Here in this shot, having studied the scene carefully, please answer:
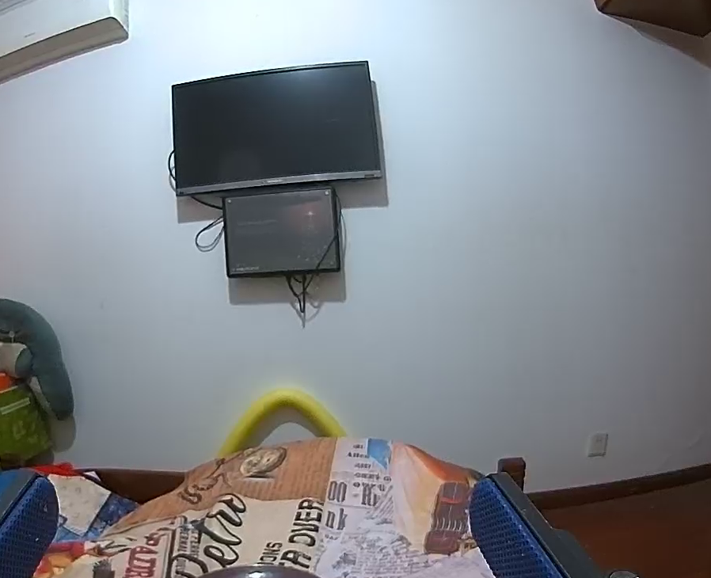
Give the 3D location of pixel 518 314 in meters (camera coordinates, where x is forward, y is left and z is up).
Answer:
(1.741, -0.603, -0.082)

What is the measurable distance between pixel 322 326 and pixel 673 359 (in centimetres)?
149.8

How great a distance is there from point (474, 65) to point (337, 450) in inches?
59.36

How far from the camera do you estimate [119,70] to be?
1706 millimetres

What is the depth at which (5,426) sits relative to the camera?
4.579ft

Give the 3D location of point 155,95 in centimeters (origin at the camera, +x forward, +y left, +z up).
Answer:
(171.0, 74.7, 78.5)

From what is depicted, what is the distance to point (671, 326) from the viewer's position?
1.753 meters

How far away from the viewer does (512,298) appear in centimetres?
173.9

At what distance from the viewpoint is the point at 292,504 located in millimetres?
732

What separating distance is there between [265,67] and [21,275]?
1313 millimetres

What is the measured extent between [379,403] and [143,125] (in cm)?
138.9

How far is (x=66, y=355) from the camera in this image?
67.55 inches

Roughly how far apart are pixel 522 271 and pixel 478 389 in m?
0.460

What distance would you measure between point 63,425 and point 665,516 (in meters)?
2.545

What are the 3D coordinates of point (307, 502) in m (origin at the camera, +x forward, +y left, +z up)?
(0.741, 0.070, -0.345)

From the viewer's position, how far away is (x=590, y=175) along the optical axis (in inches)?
68.17

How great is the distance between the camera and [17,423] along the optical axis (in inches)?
57.81

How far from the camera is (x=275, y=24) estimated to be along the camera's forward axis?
1.706m
